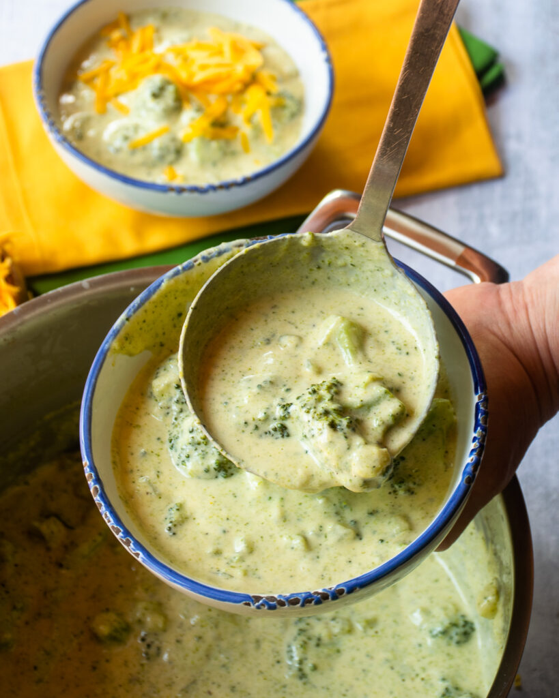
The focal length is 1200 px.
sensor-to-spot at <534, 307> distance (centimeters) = 51.0
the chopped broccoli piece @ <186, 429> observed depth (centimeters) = 43.7
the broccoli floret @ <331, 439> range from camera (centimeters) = 40.8
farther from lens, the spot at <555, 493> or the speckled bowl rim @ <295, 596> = spot at <555, 493>
